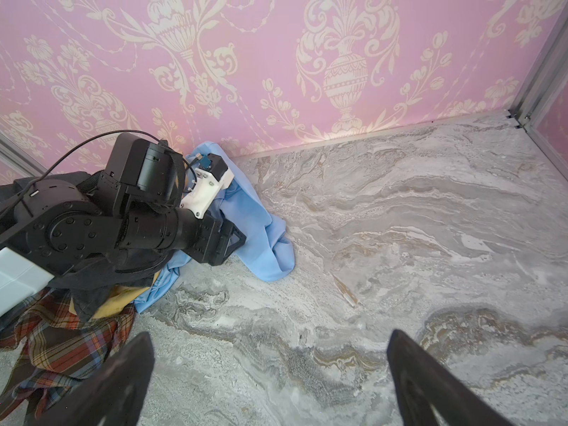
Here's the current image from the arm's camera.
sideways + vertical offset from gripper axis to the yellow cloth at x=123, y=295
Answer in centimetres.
23.2 centimetres left, 20.7 centimetres down
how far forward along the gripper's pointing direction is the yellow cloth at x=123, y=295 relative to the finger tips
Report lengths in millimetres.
about 228 millimetres
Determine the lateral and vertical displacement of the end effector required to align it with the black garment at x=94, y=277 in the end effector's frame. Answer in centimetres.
21.0 centimetres left, 11.7 centimetres down
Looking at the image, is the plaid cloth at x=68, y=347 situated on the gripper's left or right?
left
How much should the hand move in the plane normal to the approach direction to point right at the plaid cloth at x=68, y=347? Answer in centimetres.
29.3 centimetres left, 24.6 centimetres down
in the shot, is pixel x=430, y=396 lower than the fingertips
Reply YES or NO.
YES
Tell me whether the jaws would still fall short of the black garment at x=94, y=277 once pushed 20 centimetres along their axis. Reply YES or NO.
NO
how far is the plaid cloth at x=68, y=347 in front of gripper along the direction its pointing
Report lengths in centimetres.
about 17.1 centimetres
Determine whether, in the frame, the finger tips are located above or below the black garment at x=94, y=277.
below
